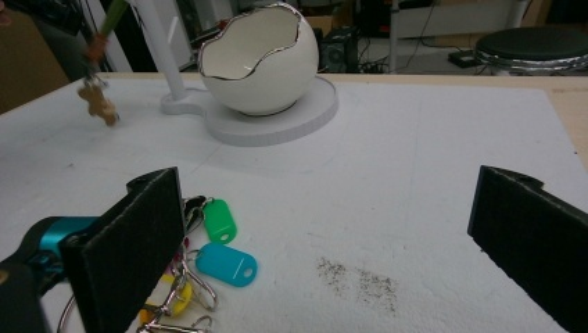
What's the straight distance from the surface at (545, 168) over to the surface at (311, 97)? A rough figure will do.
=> Around 9 in
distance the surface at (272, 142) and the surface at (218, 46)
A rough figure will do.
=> Around 6 in
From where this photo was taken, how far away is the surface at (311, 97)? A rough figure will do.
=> Around 14 in
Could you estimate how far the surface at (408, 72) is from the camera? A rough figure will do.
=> Around 76 in
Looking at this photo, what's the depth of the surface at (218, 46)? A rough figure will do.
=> Around 14 in
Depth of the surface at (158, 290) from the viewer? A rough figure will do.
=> Around 8 in
